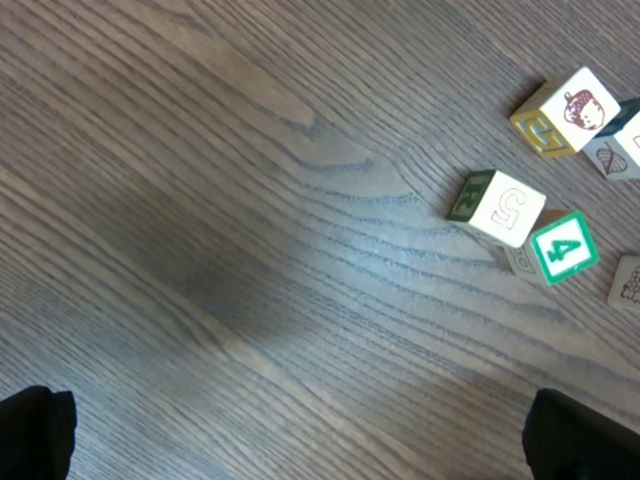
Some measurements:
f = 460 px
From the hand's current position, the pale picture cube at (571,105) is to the right.
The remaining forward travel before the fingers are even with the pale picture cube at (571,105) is 16.1 cm.
